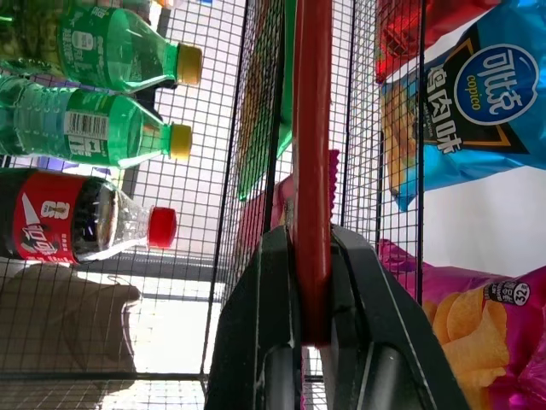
How far away from the viewer does point (270, 321) sit?
Options: 19.5 cm | 34.7 cm | 6.1 cm | 10.9 cm
6.1 cm
Would you say point (124, 55) lies more than 60 cm from where the camera is?
Options: No | Yes
No
Estimate the distance between the camera and point (526, 59).
Options: 21.8 cm | 12.8 cm
21.8 cm
If you measured from the camera, would point (381, 248) or point (102, 124) be closer?
Options: point (102, 124) | point (381, 248)
point (102, 124)
In this picture, how far from the camera is point (172, 141)?
Options: 27.9 cm | 19.1 cm | 8.9 cm | 13.1 cm
27.9 cm
Estimate the distance between the camera and point (121, 239).
Options: 22.4 cm | 49.2 cm
22.4 cm
